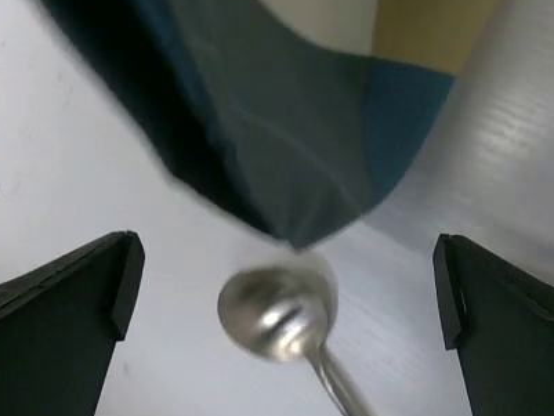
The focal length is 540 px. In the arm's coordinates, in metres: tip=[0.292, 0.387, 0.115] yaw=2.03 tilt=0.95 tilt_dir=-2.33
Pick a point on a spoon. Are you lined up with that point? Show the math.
Spoon: pixel (277, 313)
Spot straight below the gripper: (384, 223)
Error right in the image ~ -0.046 m
Error up in the image ~ -0.042 m
Image right, in the arm's axes = (cos(yaw), sin(yaw)) = (cos(2.03), sin(2.03)) = (-0.443, 0.896)
Image up, in the arm's axes = (-sin(yaw), cos(yaw)) = (-0.896, -0.443)
Move = error right * image right + error up * image up = -0.046 * (-0.443, 0.896) + (-0.042) * (-0.896, -0.443) = (0.058, -0.023) m
New position = tip + move = (0.292, 0.387) + (0.058, -0.023) = (0.350, 0.364) m
Length of the move = sqrt(0.058**2 + (-0.023)**2) = 0.062 m
Lined up (within 0.02 m)? 0.062 >= 0.02, so no
